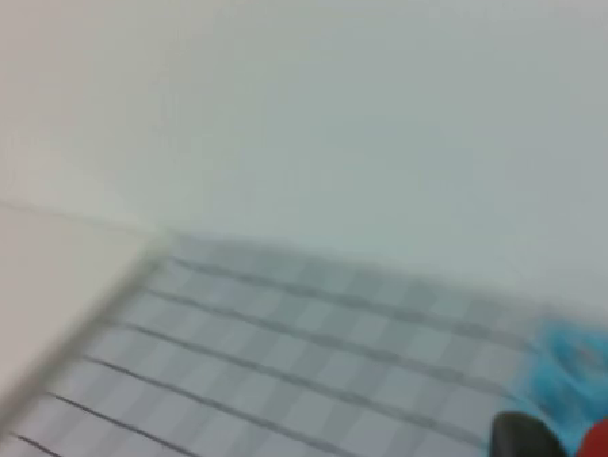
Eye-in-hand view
| the spot at x=543, y=250 or the spot at x=295, y=269 in front | the spot at x=543, y=250 |
| farther target (the spot at x=76, y=269, the spot at x=298, y=90) | the spot at x=76, y=269 |
| the spot at x=90, y=41 camera depth | 58.8 cm |
| viewer distance to the spot at x=504, y=34 | 40.5 cm |
| the spot at x=421, y=349 z distance from camera | 51.6 cm |
| distance the spot at x=90, y=41 to the spot at x=543, y=250 | 34.4 cm |
| the spot at x=504, y=34 ↔ the spot at x=421, y=349 distance | 20.6 cm |
| range the spot at x=295, y=269 to the spot at x=298, y=90 | 15.5 cm |
